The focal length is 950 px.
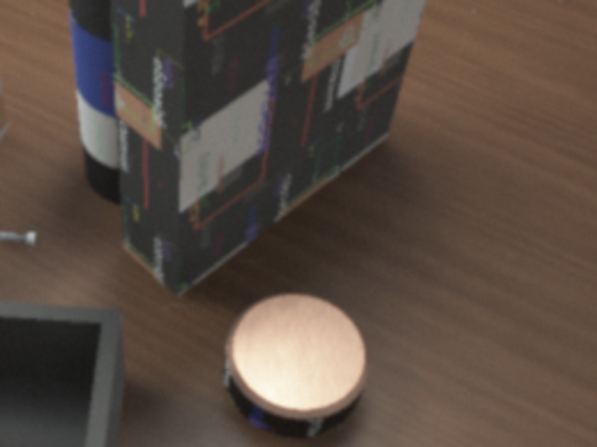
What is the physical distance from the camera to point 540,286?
0.66m

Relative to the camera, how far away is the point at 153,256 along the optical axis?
1.995 ft

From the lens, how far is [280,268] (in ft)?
2.10

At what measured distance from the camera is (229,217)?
602 mm

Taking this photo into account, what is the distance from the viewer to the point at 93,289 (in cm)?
61.3

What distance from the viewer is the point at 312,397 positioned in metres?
0.55

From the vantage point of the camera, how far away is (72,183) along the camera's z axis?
665 millimetres

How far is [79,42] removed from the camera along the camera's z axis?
55.7 centimetres

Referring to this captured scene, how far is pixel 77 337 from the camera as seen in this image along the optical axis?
0.52 meters
